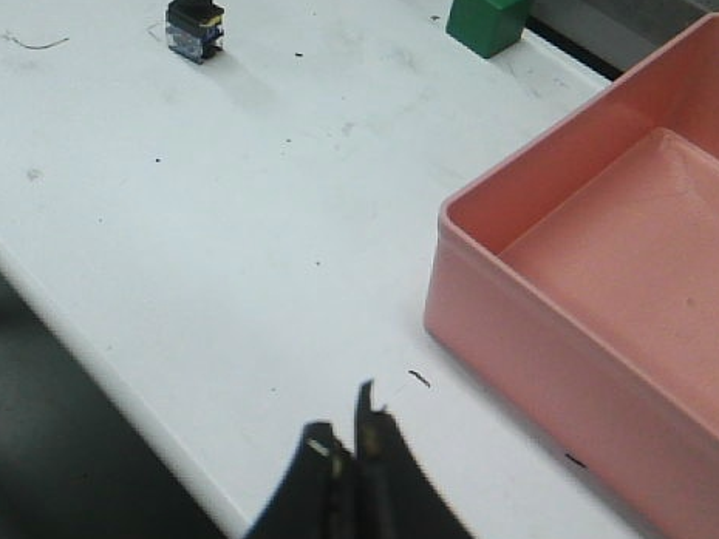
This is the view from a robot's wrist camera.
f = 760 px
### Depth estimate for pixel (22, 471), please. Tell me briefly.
Measured from the camera, pixel (22, 471) is 111 centimeters away.

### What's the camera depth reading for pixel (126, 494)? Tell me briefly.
Relative to the camera, pixel (126, 494) sits at a depth of 111 centimeters.

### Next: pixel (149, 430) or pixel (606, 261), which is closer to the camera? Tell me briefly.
Out of pixel (149, 430) and pixel (606, 261), closest to the camera is pixel (149, 430).

